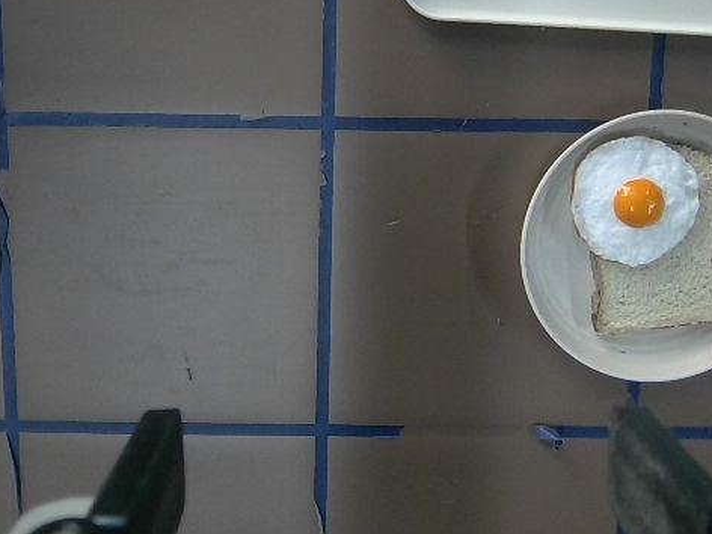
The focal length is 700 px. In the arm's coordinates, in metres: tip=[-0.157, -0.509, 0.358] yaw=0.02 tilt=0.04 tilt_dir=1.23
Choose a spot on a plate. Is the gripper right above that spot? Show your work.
Plate: pixel (558, 281)
Going straight down, the gripper lands at: (350, 215)
Error right in the picture ≈ 0.155 m
Error up in the picture ≈ -0.052 m
Picture right, in the arm's axes = (cos(yaw), sin(yaw)) = (cos(0.02), sin(0.02)) = (1.000, 0.020)
Picture up, in the arm's axes = (-sin(yaw), cos(yaw)) = (-0.020, 1.000)
Move = error right × picture right + error up × picture up = 0.155 × (1.000, 0.020) + (-0.052) × (-0.020, 1.000) = (0.156, -0.049) m
New position = tip + move = (-0.157, -0.509) + (0.156, -0.049) = (-0.001, -0.558) m
Length of the move = √(0.156² + (-0.049)²) = 0.164 m
Lined up (within 0.02 m)? 0.164 ≥ 0.02, so no
